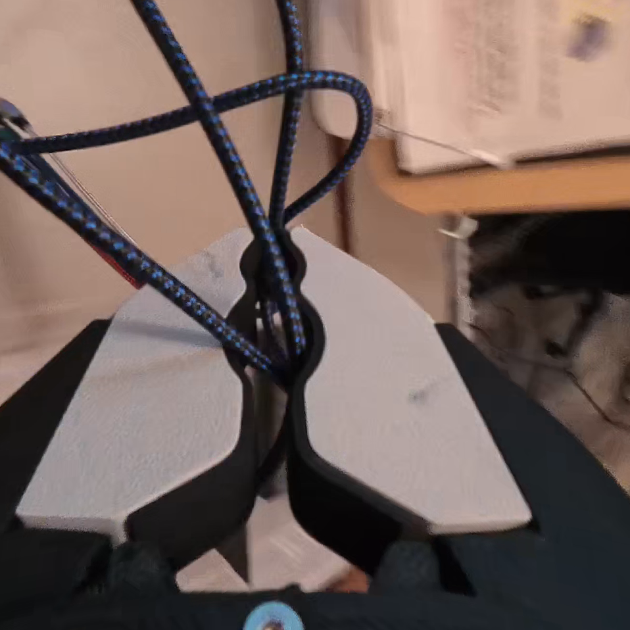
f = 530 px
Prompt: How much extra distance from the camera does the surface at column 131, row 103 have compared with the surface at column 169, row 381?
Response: ~10.7 inches

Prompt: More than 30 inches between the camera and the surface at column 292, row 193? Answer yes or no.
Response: no

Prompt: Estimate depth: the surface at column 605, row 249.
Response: ~73.8 inches

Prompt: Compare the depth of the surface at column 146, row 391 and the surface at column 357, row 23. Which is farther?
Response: the surface at column 357, row 23

